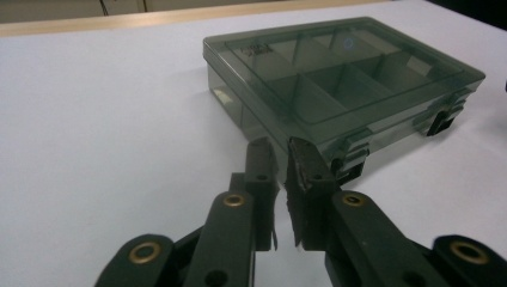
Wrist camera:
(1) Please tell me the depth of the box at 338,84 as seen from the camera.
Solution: Estimated at 21.2 centimetres.
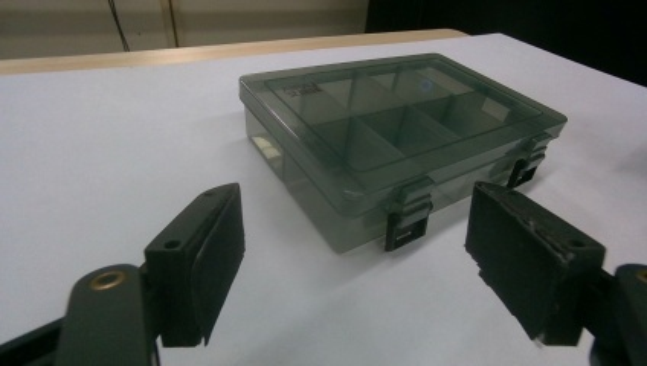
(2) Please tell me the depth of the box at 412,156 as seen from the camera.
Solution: Estimated at 17.7 centimetres.
